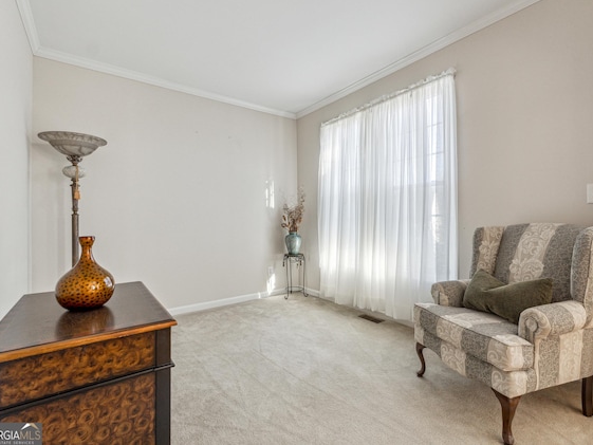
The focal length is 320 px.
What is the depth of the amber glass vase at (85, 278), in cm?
122.3
